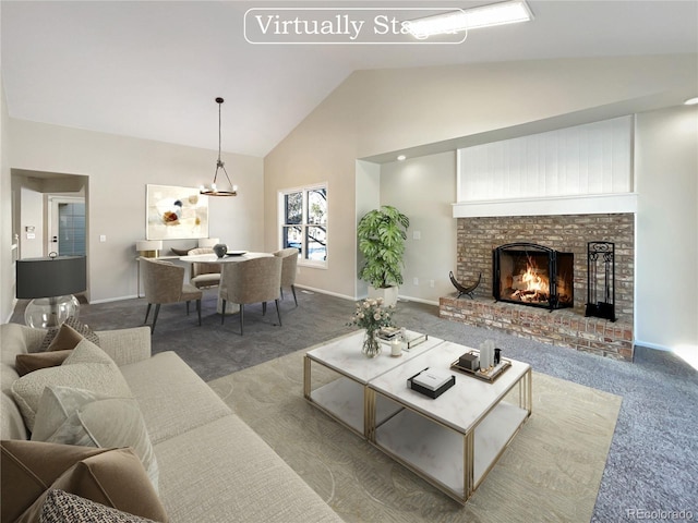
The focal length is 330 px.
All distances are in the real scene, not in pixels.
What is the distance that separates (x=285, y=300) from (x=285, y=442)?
3730 millimetres

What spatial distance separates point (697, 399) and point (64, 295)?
4392 mm

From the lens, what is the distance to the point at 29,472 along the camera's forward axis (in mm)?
692

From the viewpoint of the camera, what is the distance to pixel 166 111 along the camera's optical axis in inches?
206

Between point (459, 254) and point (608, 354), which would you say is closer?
point (608, 354)

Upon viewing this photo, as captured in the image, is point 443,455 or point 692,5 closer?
point 443,455

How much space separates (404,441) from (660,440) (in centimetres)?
147

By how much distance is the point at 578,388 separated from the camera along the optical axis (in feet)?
8.16

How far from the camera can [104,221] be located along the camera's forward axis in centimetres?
541

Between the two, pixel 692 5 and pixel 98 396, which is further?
pixel 692 5

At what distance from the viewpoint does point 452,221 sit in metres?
4.81

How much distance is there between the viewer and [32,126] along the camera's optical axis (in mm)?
4742

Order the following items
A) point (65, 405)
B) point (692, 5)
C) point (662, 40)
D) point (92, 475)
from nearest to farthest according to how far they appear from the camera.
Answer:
point (92, 475), point (65, 405), point (692, 5), point (662, 40)

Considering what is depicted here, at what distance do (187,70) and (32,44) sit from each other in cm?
160

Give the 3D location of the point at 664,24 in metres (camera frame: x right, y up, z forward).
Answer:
(2.31, 1.74, 2.41)

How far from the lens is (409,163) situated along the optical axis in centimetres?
525

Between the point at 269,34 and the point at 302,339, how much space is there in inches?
153

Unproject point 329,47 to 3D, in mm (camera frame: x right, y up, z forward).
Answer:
(-256, 2876, 4406)

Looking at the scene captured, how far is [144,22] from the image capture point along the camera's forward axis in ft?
12.3

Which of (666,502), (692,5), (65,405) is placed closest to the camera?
(65,405)

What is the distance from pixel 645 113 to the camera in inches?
129

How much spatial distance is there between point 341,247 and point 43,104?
15.4 feet

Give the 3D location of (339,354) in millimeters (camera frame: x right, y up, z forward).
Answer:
(-63, -632, 2225)
